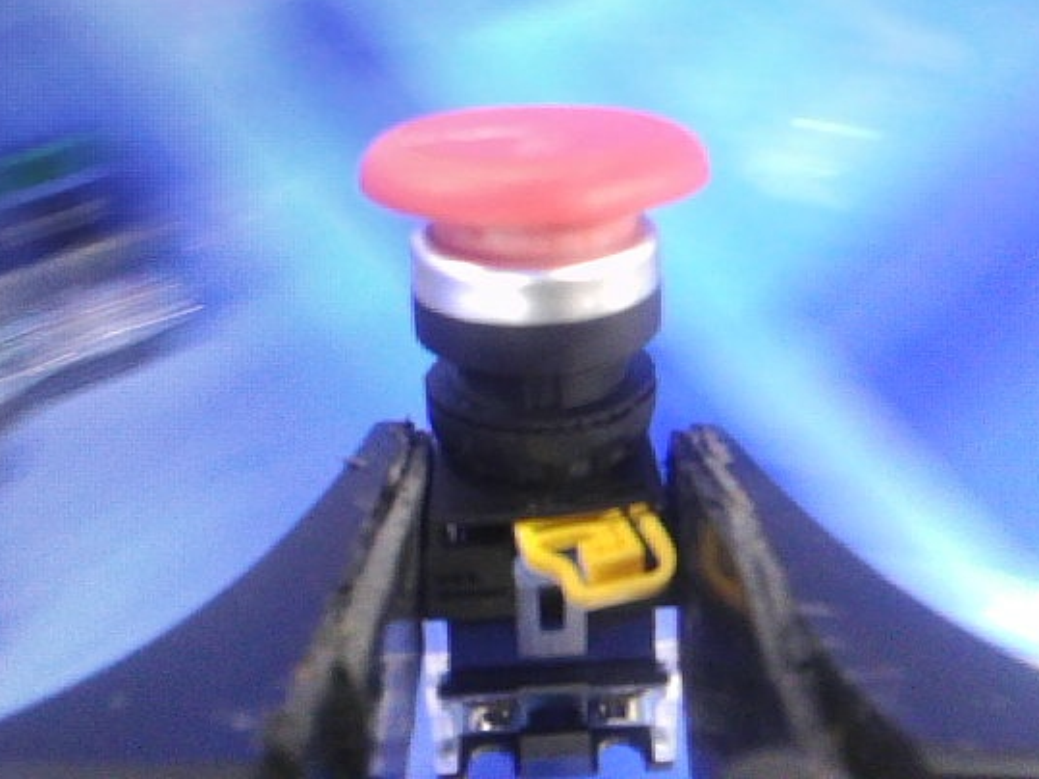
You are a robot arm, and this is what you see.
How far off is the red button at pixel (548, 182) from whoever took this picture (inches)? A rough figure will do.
4 in.
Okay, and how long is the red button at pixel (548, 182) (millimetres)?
39 mm.
